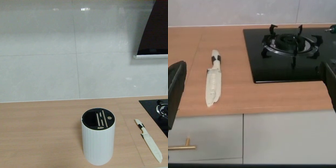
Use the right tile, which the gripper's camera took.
1. In the real world, how wide is the knife @ 213,78?
Options: 0.039 m | 0.070 m
0.039 m
